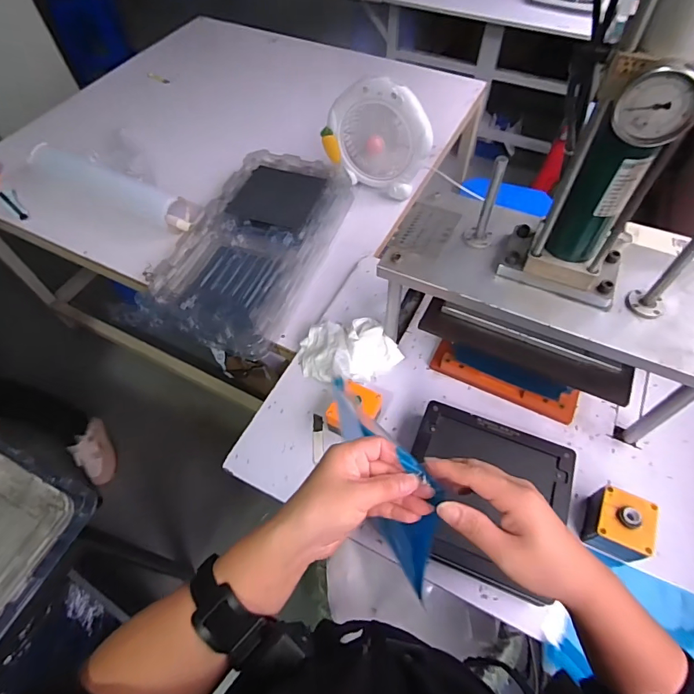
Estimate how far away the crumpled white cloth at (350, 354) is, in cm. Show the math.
Endpoints: (298, 361), (401, 352)
True span ≈ 19.5 cm
Span in the image = √((401 − 298)² + (361 − 352)²) = 103 px
Focal length ≈ 440 px
Distance from the camera = focal length × true span ÷ span in the image = 440 × 19.5 ÷ 103 = 83.3 cm
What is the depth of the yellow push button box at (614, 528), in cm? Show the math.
Endpoints: (582, 523), (658, 523)
True span ≈ 11.2 cm
Span in the image = 658 − 582 = 76 px
Distance from the camera = focal length × true span ÷ span in the image = 440 × 11.2 ÷ 76 = 64.8 cm
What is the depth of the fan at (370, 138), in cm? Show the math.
Endpoints: (403, 85), (353, 184)
True span ≈ 25.7 cm
Span in the image = √((403 − 353)² + (184 − 85)²) = 111 px
Distance from the camera = focal length × true span ÷ span in the image = 440 × 25.7 ÷ 111 = 101.9 cm
